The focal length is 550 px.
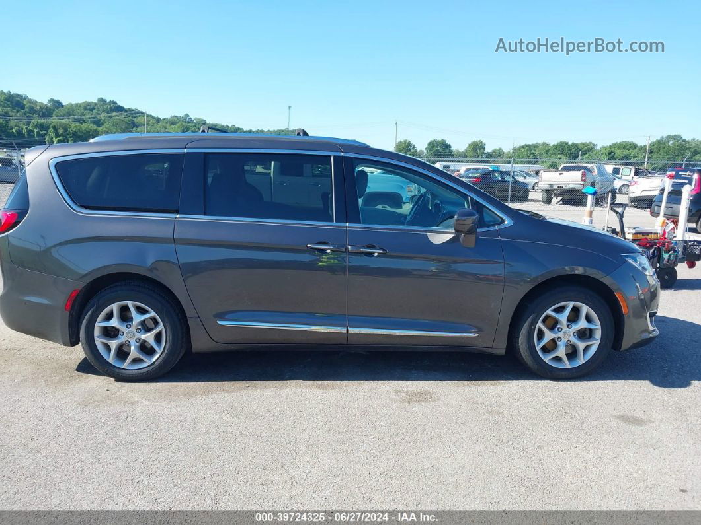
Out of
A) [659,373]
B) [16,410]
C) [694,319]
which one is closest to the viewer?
[16,410]

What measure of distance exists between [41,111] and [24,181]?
249 ft

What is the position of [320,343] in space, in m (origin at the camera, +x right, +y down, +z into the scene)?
(-0.23, 0.62, 4.22)

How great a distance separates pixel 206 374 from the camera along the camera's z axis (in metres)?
4.38

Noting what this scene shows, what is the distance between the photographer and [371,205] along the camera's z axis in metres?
4.21

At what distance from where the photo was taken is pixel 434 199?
4.25 meters

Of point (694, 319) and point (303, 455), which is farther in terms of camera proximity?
point (694, 319)

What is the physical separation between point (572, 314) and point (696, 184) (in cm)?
717

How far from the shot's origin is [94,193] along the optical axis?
13.6 ft

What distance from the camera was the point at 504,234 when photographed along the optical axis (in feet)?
13.7

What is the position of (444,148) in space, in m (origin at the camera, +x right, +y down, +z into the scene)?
(11.09, -13.46, 64.19)

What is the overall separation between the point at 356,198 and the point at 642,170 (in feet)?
128

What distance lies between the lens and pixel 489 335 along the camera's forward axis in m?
4.22

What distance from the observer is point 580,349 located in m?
4.26

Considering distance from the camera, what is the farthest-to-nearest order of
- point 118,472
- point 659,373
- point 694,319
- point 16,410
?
point 694,319
point 659,373
point 16,410
point 118,472

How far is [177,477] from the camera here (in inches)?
116

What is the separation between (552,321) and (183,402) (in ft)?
9.32

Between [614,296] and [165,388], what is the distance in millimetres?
3526

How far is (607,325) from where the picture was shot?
4258 mm

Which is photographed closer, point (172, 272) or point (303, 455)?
point (303, 455)

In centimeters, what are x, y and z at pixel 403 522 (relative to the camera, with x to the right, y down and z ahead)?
(25, 124, 260)

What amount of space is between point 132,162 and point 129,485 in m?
2.39

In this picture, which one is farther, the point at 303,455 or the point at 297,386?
the point at 297,386
